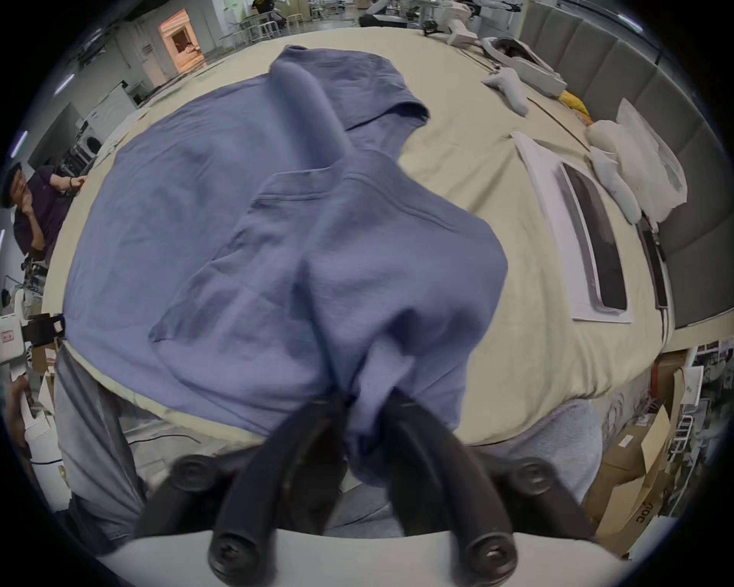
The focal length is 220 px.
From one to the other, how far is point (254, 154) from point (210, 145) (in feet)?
0.241

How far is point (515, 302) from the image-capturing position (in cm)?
11.8

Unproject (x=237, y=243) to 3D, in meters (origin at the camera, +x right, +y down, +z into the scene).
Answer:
(-0.079, -0.031, 0.116)

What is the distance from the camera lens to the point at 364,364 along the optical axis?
96 mm

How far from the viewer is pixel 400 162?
14.5cm

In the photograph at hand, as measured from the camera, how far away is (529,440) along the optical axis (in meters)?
0.096

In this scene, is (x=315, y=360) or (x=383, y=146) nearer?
(x=315, y=360)

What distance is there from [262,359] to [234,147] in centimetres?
19.0

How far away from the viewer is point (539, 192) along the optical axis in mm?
142

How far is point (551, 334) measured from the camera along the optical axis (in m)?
0.113

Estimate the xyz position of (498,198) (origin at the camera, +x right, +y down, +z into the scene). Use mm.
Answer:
(102, -74, 138)

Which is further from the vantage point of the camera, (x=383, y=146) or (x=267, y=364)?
(x=383, y=146)

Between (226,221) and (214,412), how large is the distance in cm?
12.9

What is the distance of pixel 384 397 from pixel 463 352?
0.156 feet

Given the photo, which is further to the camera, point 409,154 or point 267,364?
point 409,154

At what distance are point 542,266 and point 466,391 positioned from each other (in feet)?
0.344

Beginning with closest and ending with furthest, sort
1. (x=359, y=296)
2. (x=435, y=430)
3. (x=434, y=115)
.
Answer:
(x=435, y=430) → (x=359, y=296) → (x=434, y=115)

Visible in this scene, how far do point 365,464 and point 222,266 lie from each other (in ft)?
0.438

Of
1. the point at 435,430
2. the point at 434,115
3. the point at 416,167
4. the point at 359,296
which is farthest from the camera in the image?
the point at 434,115

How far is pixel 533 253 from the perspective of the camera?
12.6 centimetres

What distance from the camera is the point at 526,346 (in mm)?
112

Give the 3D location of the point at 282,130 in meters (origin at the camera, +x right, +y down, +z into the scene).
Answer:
(-0.076, -0.146, 0.148)

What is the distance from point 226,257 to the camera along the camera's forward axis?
0.372ft
